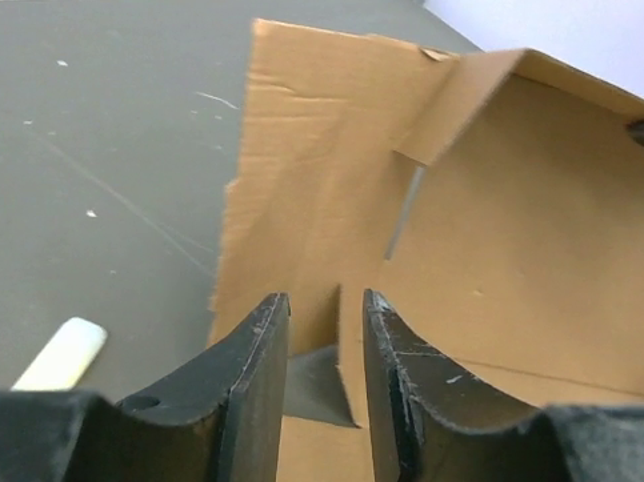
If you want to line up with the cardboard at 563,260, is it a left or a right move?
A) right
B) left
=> A) right
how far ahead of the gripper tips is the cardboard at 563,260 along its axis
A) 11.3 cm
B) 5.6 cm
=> A) 11.3 cm
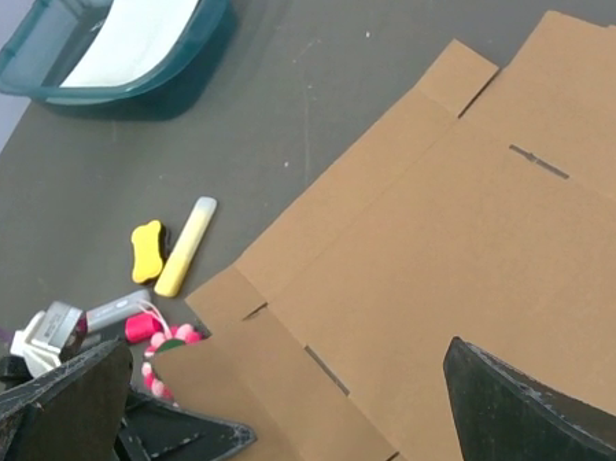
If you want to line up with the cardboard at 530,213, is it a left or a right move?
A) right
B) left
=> A) right
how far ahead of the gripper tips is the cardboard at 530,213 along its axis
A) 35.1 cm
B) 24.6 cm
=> B) 24.6 cm
